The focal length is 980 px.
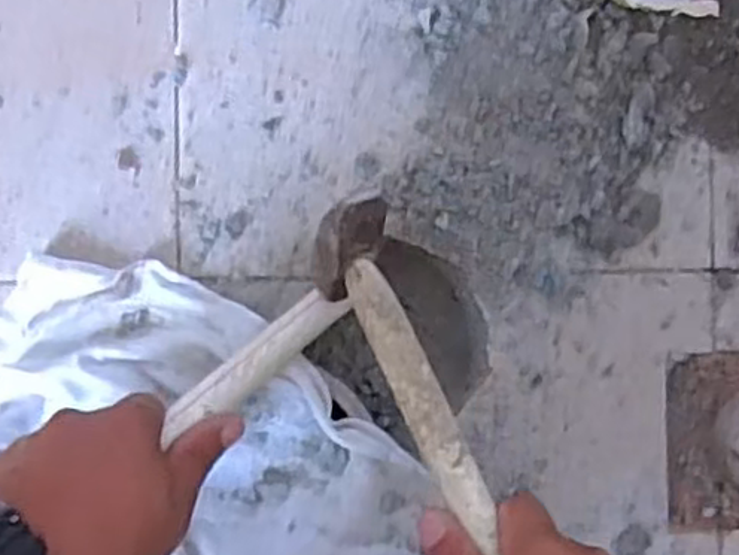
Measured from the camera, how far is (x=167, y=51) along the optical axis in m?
0.53

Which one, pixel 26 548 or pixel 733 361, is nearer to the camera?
pixel 26 548

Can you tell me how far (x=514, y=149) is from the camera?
54.3 centimetres

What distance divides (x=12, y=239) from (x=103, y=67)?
3.96 inches

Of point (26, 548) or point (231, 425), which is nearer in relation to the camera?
point (26, 548)

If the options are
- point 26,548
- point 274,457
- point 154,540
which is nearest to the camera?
point 26,548

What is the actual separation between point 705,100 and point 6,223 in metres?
0.39

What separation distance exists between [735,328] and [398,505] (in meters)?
0.22

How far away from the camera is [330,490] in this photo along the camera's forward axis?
1.763 ft

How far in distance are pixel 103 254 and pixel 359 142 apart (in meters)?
0.15

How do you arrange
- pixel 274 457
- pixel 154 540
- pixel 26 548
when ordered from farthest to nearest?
pixel 274 457, pixel 154 540, pixel 26 548

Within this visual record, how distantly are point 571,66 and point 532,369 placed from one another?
0.17 metres

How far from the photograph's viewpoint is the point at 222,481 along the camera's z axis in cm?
53.7

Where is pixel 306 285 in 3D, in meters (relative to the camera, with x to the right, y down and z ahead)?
(-0.033, 0.004, 0.539)

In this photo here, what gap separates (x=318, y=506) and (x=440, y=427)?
0.380ft

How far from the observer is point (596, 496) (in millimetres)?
550

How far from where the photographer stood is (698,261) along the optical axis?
1.820ft

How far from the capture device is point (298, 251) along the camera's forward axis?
538 millimetres

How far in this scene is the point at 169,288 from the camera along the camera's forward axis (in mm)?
528

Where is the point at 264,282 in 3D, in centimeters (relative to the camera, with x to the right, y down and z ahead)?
(-5.5, 0.3, 53.5)

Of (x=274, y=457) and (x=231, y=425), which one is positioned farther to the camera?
(x=274, y=457)

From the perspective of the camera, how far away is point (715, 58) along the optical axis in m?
0.55

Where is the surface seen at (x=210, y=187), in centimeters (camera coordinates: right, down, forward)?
(-8.4, -4.9, 53.8)
